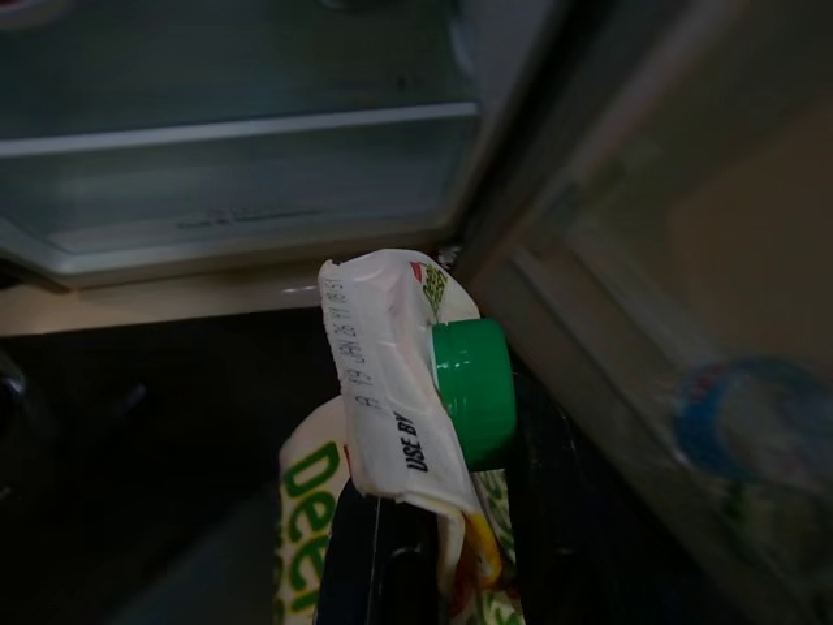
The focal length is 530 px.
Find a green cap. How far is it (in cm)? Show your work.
Location: (473, 367)
Endpoints: (465, 320), (487, 470)
Span in the image = sqrt((487 - 465)**2 + (470 - 320)**2) = 152 px
Actual span ~ 2.5 cm
Distance from the camera = focal length * actual span / span in the image = 530 * 2.5 / 152 = 8.7 cm
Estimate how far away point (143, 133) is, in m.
0.402
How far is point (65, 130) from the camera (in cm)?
40.2
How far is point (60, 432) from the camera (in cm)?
62.4
